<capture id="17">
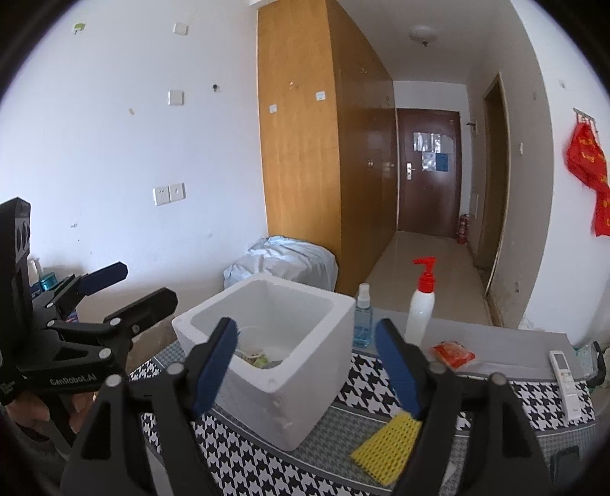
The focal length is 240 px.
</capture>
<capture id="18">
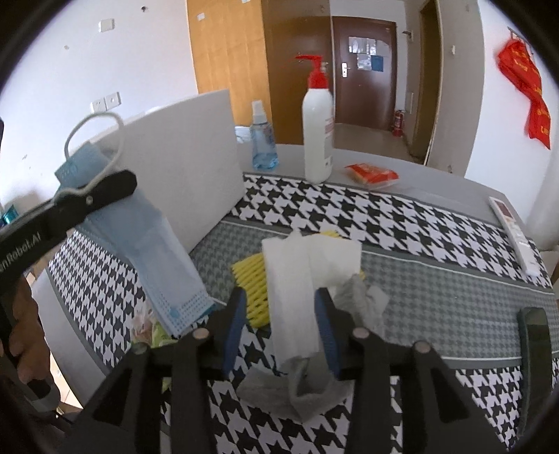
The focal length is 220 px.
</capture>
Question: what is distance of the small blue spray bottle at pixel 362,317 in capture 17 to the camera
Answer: 16 in

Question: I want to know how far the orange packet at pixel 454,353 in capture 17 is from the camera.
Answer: 13 in

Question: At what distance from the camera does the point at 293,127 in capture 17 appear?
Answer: 53 in

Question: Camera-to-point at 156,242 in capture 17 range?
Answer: 39 in

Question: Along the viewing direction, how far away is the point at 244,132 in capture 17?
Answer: 53 in

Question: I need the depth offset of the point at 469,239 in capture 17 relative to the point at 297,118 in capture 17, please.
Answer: 56 in

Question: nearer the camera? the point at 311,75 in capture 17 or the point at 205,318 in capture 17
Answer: The point at 205,318 in capture 17

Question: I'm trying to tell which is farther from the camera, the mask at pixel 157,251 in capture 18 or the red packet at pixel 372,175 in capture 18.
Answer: The red packet

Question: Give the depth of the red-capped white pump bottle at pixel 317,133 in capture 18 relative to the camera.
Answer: 11 in

